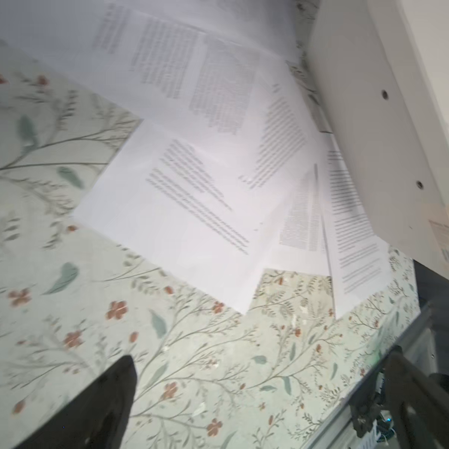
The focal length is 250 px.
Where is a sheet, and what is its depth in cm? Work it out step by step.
Pixel: (163, 203)
Opposite edges: (107, 167), (267, 258)
Span in pixels = √((267 − 107)² + (258 − 167)²) = 184 px
Actual span ≈ 20.6 cm
Distance from the camera = focal length × actual span / span in pixels = 250 × 20.6 / 184 = 28.0 cm
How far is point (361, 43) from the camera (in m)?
0.239
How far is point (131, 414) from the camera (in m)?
0.230
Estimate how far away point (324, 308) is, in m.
0.413
